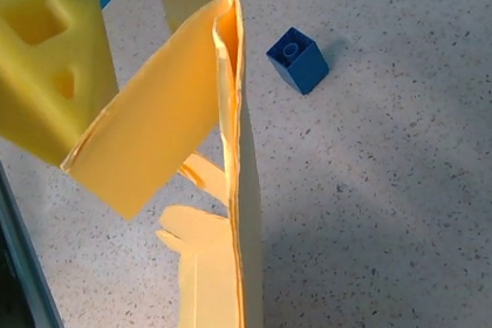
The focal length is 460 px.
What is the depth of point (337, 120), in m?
0.38
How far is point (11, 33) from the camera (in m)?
0.09
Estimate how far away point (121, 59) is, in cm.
55.9
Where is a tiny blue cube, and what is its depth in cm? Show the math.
Pixel: (296, 57)
Endpoints: (278, 39), (320, 81)
Size in the image = √((320 − 278)² + (81 − 39)²) = 59 px
True size ≈ 5.0 cm
Distance from the camera = focal length × true size ÷ size in the image = 460 × 5.0 ÷ 59 = 39.0 cm
